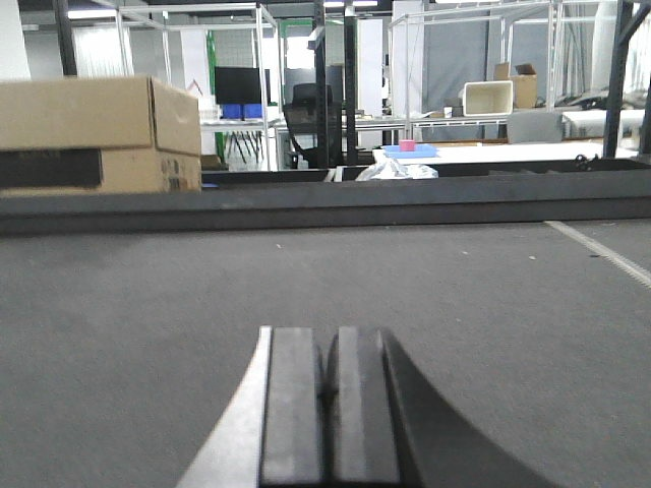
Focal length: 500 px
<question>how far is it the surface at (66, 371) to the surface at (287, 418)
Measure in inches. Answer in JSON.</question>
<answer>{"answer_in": 17.9}</answer>
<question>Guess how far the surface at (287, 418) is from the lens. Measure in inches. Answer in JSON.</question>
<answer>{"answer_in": 3.5}</answer>
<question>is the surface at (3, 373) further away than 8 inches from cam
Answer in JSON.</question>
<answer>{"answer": true}</answer>
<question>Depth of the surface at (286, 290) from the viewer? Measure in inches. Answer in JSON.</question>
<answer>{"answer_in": 25.1}</answer>
